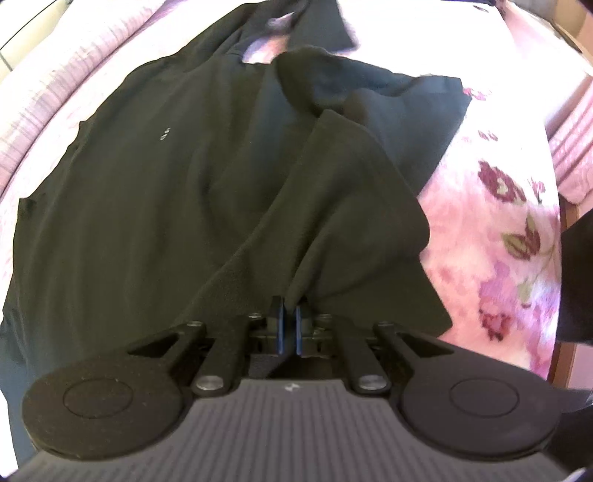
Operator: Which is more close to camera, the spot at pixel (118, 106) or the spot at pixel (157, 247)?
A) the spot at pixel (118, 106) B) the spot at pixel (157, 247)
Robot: B) the spot at pixel (157, 247)
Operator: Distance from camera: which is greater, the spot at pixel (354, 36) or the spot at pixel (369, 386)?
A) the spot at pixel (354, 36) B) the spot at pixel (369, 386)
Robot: A) the spot at pixel (354, 36)
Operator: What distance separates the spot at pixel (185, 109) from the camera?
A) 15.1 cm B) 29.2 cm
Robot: B) 29.2 cm
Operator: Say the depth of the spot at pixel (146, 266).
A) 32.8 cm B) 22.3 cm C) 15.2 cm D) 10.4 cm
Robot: B) 22.3 cm
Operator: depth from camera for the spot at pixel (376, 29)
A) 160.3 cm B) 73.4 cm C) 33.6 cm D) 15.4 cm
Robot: C) 33.6 cm
